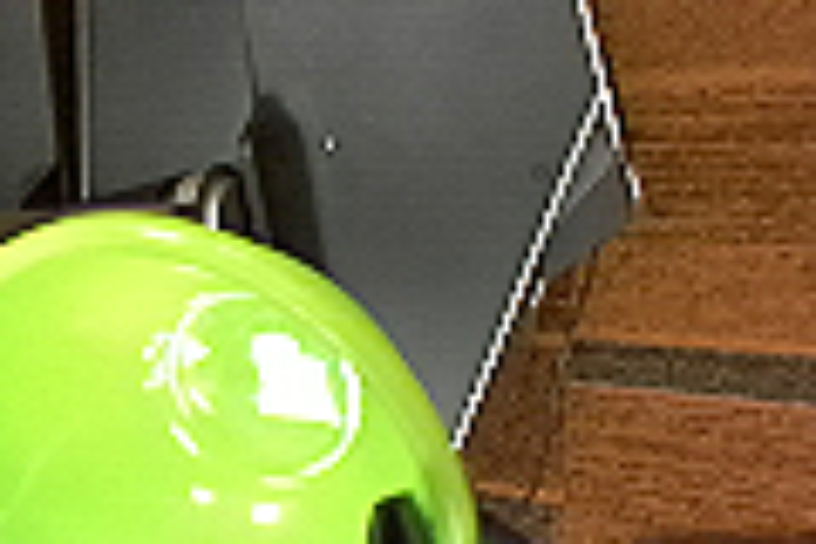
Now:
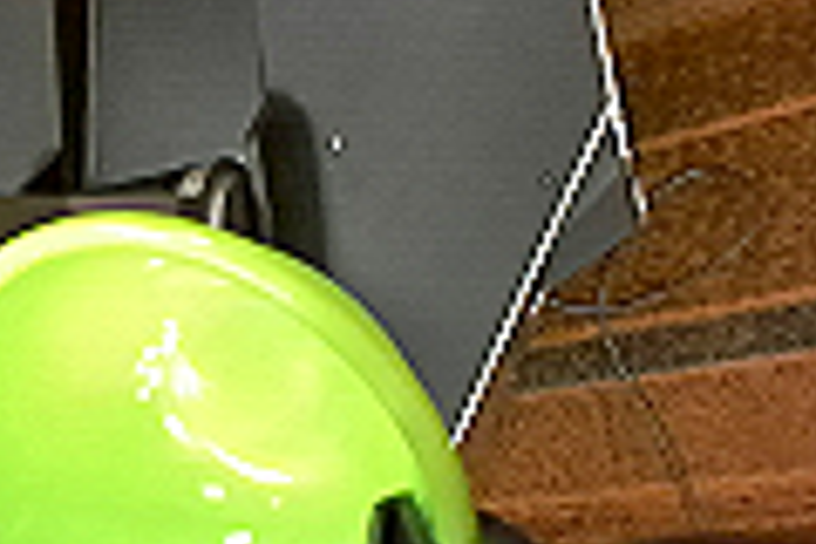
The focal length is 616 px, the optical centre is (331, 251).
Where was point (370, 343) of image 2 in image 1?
on the gripper
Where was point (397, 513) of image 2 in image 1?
on the gripper
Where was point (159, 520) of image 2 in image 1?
out of view
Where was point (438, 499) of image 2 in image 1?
on the gripper
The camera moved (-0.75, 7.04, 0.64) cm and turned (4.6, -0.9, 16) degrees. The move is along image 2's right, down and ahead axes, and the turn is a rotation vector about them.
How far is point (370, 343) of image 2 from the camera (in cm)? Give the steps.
In image 1: it moves with the camera, so can't triangulate
Depth by eye ≈ 11.1 cm
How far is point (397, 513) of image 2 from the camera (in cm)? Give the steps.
In image 1: it moves with the camera, so can't triangulate
Depth by eye ≈ 11.6 cm
